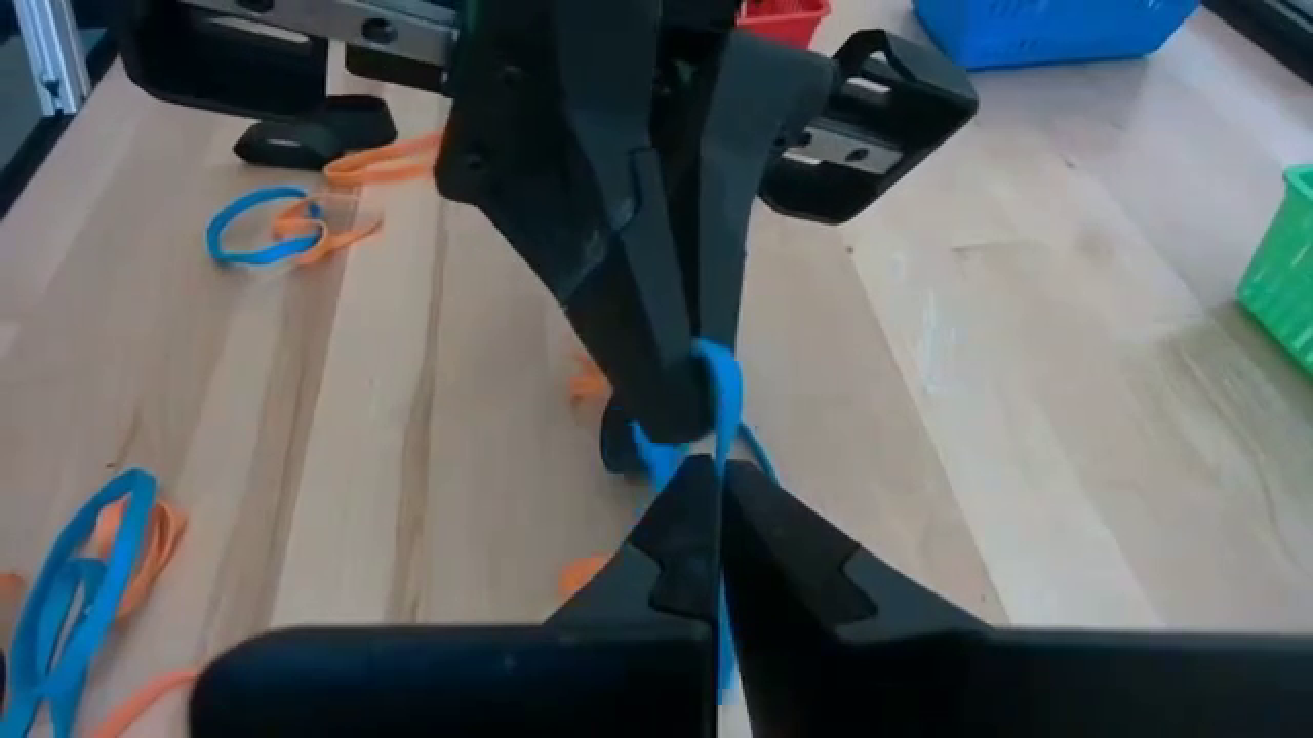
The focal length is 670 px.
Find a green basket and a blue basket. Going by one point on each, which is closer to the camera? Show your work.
Green basket: pixel (1275, 290), depth ≈ 26.3 cm
Blue basket: pixel (991, 31), depth ≈ 37.8 cm
Compare the depths: 26.3 < 37.8
Answer: green basket
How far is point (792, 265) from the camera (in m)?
0.306
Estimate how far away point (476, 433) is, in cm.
25.7
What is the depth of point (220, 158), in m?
0.368
